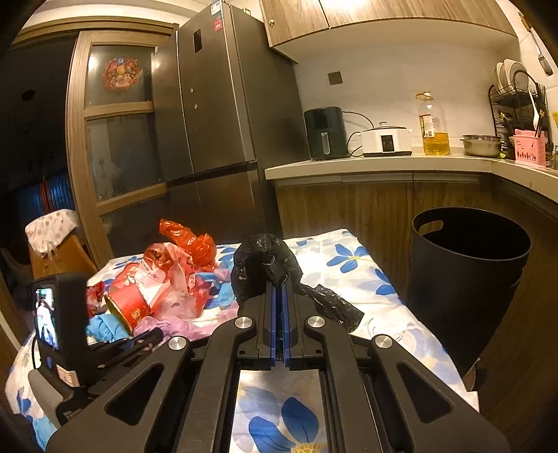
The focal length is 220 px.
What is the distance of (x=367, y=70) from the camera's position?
1001mm

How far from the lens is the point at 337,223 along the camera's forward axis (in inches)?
35.41

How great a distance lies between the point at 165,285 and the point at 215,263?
157 millimetres

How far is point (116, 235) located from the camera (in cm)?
102.5

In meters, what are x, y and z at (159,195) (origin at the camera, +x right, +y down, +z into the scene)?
(-0.784, -0.216, 1.266)

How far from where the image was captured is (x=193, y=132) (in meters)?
0.960

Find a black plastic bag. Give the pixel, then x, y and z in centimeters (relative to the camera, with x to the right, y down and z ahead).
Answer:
(265, 265), at (-0.7, 2.1, 12.0)

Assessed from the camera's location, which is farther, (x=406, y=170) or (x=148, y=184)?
(x=148, y=184)

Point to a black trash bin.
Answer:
[467,275]

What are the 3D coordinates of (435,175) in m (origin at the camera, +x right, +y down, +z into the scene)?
(0.582, -0.194, 0.621)

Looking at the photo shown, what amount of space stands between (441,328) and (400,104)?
1285mm

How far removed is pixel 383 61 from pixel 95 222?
1958mm

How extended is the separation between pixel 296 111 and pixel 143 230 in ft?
4.081

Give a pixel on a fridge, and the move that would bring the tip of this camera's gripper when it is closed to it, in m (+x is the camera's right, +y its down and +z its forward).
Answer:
(216, 139), offset (-0.280, -0.440, 0.770)

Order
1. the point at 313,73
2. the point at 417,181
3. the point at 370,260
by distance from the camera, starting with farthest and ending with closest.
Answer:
the point at 313,73 > the point at 417,181 > the point at 370,260

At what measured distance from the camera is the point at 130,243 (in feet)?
3.663

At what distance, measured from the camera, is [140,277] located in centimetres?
28.2

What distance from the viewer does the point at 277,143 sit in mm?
1059

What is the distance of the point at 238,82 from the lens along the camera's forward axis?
778 mm

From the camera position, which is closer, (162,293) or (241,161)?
(162,293)
